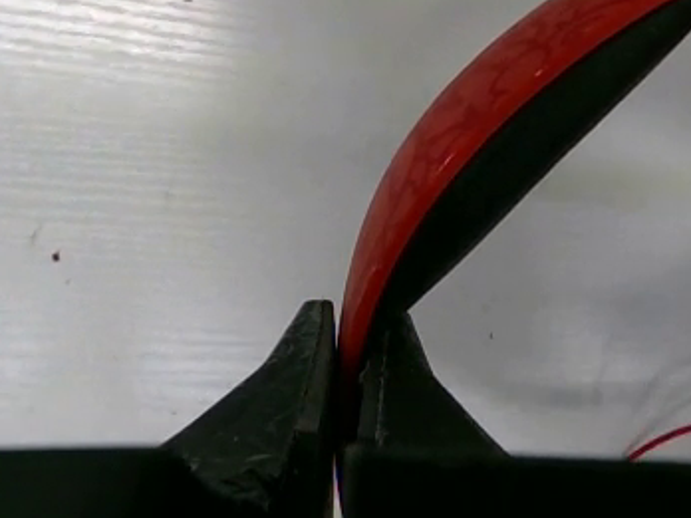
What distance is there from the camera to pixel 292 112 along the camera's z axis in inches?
11.29

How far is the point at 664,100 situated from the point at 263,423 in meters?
0.263

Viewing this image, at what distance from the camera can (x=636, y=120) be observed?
0.987 ft

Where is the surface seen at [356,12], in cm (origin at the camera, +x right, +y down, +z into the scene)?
(0.4, -8.9, 27.8)

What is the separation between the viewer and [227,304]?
1.003 ft

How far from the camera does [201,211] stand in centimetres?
29.4

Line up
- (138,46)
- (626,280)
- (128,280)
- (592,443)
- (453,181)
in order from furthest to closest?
(592,443)
(626,280)
(128,280)
(138,46)
(453,181)

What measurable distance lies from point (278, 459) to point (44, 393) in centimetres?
25.7

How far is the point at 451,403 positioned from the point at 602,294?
0.804ft

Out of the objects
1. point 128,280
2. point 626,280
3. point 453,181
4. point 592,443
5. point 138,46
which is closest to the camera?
point 453,181

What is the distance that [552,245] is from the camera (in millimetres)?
313

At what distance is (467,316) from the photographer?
0.318 m

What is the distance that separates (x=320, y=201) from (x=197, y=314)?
0.065 m

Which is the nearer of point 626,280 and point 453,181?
point 453,181

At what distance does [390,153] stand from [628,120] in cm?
9.6

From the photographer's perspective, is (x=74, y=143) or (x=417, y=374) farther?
(x=74, y=143)

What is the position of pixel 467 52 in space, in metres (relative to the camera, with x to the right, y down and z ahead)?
(0.046, -0.077, 0.287)

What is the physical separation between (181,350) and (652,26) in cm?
24.3

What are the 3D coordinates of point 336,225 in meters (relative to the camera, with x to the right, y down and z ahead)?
(-0.003, -0.013, 0.301)

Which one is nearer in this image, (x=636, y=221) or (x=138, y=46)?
(x=138, y=46)

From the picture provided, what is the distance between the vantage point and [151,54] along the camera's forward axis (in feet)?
0.905

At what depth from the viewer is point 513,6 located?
0.284 metres

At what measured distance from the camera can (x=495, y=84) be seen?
10.7cm
